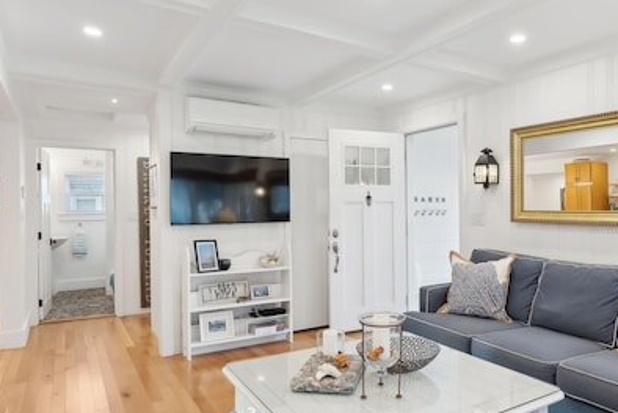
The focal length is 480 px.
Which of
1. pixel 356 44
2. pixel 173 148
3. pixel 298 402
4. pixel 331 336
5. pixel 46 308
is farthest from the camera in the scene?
pixel 46 308

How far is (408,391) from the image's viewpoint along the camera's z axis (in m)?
1.97

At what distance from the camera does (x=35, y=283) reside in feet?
19.0

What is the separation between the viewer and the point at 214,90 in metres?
4.59

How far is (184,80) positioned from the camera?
14.5 feet

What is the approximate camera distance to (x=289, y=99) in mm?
4888

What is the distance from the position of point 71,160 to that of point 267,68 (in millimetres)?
5629

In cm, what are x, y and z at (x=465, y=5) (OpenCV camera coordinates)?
(89, -114, 262)

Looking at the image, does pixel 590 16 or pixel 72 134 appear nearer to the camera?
pixel 590 16

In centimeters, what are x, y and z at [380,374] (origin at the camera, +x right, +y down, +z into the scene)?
(32, 74, 211)

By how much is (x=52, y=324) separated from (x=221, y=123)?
3.23m

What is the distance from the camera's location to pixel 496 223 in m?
3.90

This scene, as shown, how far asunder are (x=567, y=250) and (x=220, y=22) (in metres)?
2.79

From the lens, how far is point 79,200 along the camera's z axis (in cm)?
851

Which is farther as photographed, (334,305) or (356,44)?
(334,305)

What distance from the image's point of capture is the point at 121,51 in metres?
3.65

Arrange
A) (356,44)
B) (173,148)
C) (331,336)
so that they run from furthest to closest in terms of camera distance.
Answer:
(173,148) → (356,44) → (331,336)

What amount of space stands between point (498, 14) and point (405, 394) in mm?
1996

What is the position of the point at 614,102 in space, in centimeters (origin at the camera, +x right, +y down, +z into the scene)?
(206, -70, 297)

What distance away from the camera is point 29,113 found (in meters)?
5.46

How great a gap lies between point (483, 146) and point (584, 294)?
164 centimetres

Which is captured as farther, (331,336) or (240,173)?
(240,173)

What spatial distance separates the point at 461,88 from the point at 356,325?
8.26ft
